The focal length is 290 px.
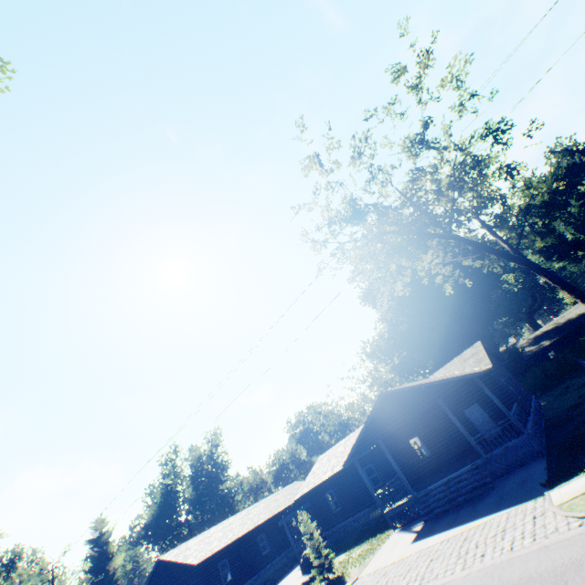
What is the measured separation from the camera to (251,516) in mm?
33500

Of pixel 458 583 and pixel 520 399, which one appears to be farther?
pixel 520 399

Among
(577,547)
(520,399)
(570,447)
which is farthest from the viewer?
(520,399)

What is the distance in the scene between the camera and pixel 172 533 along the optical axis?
7312cm

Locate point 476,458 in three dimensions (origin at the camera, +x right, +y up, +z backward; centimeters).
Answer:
(1082, -975, -1719)

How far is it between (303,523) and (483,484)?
1061 centimetres

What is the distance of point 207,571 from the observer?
26.3m

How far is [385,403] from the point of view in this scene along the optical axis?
1977cm

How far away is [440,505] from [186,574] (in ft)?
80.5

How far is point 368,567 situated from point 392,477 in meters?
9.45

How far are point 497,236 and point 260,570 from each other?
36.3 m

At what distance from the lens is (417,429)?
22859 mm

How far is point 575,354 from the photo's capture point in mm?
32750

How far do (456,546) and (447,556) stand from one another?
656mm

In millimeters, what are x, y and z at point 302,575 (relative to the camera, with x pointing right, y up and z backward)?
(733, -21611, -22344)

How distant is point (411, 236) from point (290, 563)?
31427 mm

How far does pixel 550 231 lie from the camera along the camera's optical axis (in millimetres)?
16172

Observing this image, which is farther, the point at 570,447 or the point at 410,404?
the point at 410,404

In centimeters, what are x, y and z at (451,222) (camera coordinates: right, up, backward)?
(851, 375, -1570)

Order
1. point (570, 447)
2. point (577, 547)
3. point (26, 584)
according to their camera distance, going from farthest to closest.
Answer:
1. point (26, 584)
2. point (570, 447)
3. point (577, 547)

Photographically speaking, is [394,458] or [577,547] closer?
[577,547]

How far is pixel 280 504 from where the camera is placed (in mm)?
35469

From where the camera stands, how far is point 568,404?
21.1 meters
